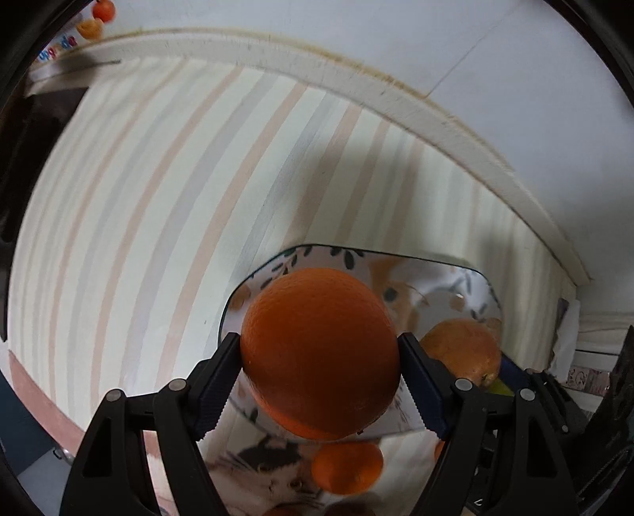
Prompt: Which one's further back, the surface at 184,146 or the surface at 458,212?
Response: The surface at 458,212, I'd say.

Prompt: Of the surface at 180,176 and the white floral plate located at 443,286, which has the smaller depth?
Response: The nearer one is the surface at 180,176.

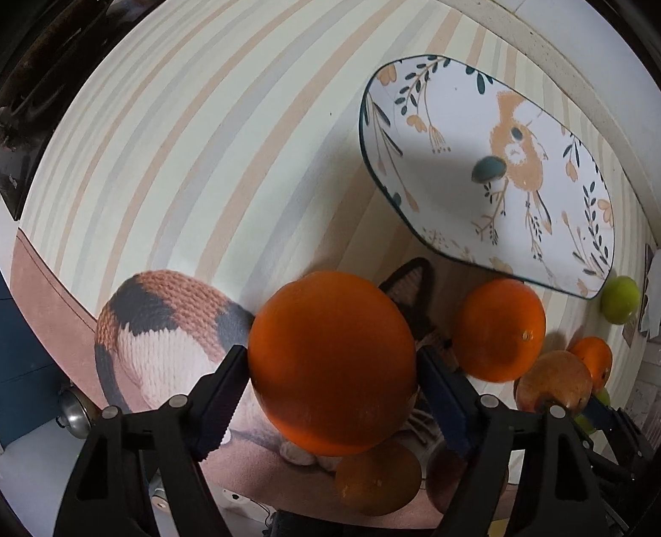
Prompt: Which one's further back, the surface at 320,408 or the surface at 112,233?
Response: The surface at 112,233, I'd say.

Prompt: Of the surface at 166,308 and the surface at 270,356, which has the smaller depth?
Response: The nearer one is the surface at 270,356.

